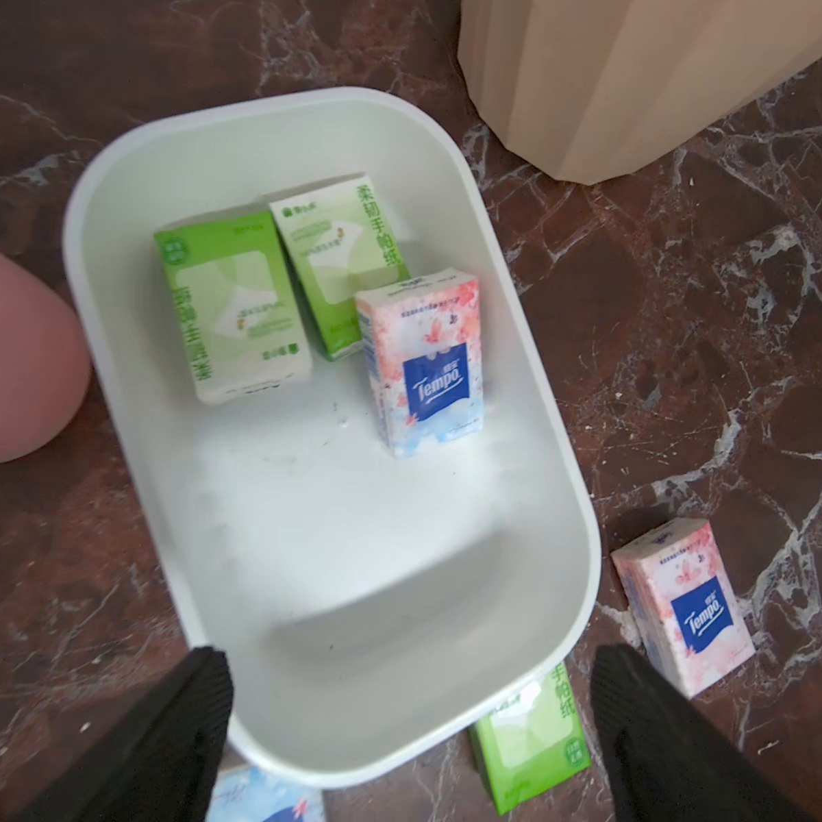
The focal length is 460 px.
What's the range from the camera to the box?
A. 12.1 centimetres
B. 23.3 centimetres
B

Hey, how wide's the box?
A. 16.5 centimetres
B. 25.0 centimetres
A

